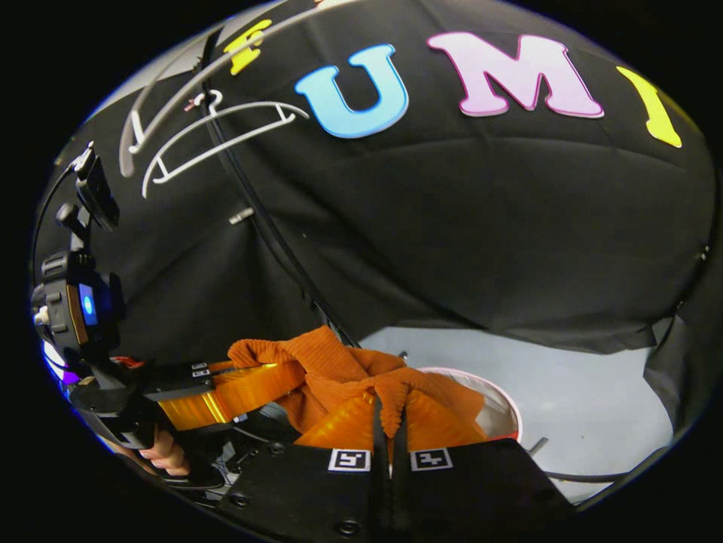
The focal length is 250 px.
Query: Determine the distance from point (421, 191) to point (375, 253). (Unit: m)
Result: About 0.378 metres.
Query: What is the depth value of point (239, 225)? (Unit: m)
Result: It's 0.911 metres away.
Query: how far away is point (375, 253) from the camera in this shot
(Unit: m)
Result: Approximately 0.927 metres.
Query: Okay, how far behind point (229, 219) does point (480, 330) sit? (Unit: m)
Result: Point (480, 330) is farther by 0.246 metres.
